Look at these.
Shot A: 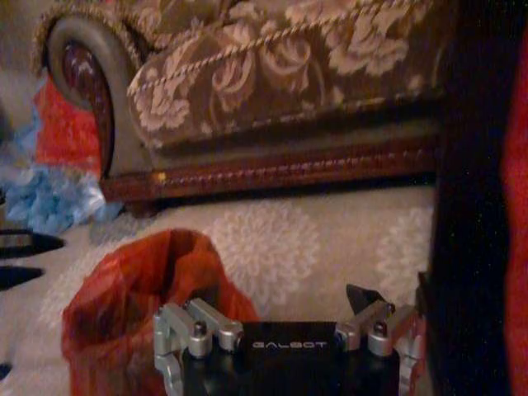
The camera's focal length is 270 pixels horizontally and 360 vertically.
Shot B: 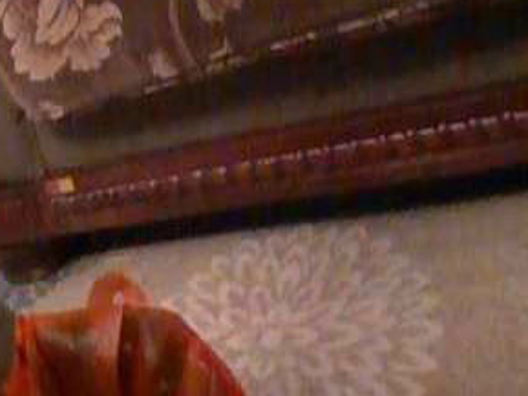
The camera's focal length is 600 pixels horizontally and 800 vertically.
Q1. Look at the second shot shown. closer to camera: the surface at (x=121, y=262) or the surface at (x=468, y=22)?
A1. The surface at (x=468, y=22).

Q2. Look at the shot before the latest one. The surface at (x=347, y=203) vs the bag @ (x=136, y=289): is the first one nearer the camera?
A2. Nope.

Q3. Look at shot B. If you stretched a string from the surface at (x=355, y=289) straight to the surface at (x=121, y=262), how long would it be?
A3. 0.454 m.

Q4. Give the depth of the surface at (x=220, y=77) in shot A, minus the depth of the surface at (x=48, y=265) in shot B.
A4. -0.368 m.

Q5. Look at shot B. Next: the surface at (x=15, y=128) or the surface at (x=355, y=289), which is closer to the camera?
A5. The surface at (x=355, y=289).

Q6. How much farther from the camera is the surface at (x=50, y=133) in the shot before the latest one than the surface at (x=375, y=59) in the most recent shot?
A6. 0.363 m.

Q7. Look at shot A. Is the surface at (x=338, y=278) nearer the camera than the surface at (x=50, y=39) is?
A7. Yep.

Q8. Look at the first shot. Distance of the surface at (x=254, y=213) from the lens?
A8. 1.010 m.

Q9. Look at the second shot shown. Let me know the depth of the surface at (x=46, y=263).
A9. 1.134 m.

